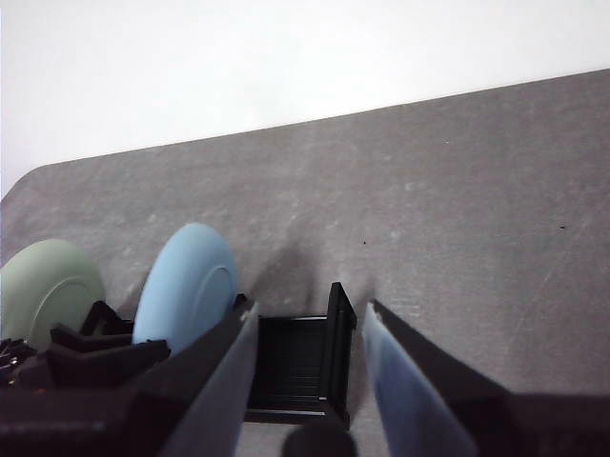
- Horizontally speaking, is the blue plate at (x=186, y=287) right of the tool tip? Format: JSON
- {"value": false}
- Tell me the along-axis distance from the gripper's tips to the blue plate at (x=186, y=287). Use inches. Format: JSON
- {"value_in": 7.6}
